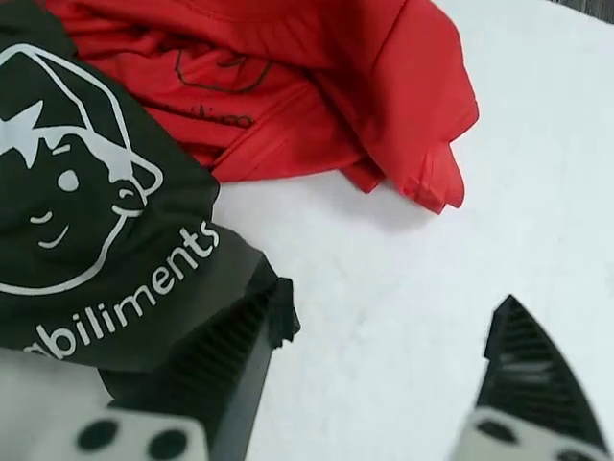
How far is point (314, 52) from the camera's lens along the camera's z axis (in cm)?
24.9

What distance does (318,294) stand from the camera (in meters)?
0.254

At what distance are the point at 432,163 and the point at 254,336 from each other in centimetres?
16.8

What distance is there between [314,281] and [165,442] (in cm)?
18.4

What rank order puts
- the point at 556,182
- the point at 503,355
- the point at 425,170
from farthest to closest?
1. the point at 556,182
2. the point at 425,170
3. the point at 503,355

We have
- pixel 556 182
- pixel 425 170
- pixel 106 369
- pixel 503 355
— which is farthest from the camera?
pixel 556 182

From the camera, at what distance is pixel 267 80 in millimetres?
266

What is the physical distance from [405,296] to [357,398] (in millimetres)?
64

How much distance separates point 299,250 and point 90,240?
0.111m

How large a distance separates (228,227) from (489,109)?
0.619 feet

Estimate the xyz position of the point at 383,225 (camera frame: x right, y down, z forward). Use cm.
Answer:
(4.0, -0.3, 26.6)

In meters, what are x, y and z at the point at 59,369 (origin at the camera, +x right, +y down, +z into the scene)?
(-0.140, 0.075, 0.235)

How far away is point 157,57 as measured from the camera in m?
0.268

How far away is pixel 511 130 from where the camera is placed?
28.8 cm

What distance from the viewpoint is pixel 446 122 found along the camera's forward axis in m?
0.236

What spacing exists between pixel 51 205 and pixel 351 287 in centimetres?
16.0

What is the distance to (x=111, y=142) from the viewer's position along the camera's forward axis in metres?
0.214

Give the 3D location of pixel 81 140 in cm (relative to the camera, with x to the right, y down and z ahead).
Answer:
(-11.2, -4.3, 20.6)

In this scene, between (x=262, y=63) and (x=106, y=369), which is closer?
(x=106, y=369)

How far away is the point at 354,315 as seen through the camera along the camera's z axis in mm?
252

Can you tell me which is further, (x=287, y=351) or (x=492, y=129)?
(x=492, y=129)

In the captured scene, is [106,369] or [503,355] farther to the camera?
[106,369]

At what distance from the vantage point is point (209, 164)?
0.255m
